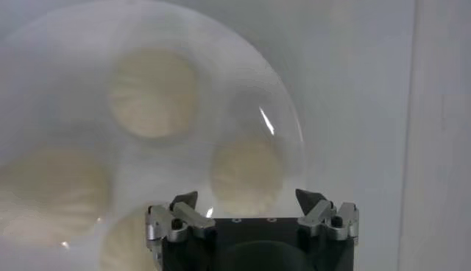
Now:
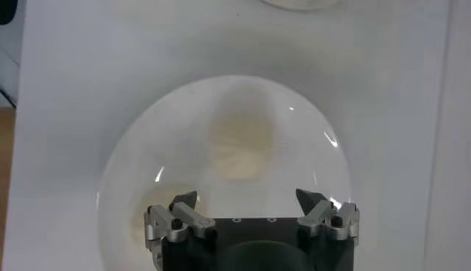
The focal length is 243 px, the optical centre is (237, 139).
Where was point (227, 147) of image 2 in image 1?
[140, 97]
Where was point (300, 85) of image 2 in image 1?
[240, 25]
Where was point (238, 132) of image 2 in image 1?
[155, 77]
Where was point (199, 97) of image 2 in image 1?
[93, 26]
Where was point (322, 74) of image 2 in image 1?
[268, 13]
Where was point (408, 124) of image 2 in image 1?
[376, 79]
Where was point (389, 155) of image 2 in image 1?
[355, 115]
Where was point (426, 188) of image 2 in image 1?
[400, 155]
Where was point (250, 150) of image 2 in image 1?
[173, 102]
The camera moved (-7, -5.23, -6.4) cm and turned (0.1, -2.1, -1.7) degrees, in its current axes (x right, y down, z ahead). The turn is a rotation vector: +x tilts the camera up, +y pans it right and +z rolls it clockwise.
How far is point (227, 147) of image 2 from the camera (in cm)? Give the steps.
In image 1: (140, 97)
Lens distortion: small
With the camera's turn undone = (140, 97) rotated by (-0.1, 2.1, 1.7) degrees = (151, 95)
Shift in x = 151 - 227 = -76 px
Pixels from centre = 151 - 237 = -86 px
Depth = (focal length * move right - pixels from centre * move ahead) / shift = (243 * (-7) - (-86) * (-6.4)) / (-76) = (-1701 - 550.4) / (-76) = -2251.4 / (-76) = 29.6 cm
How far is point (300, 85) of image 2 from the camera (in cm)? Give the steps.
In image 1: (240, 25)
Lens distortion: small
With the camera's turn undone = (240, 25) rotated by (-0.1, 2.1, 1.7) degrees = (252, 26)
Shift in y = 26 - 85 = -59 px
Pixels from centre = 26 - 139 = -113 px
Depth = (focal length * move down - pixels from centre * move ahead) / shift = (243 * (-5.23) - (-113) * (-6.4)) / (-59) = (-1270.89 - 723.2) / (-59) = -1994.09 / (-59) = 33.8 cm
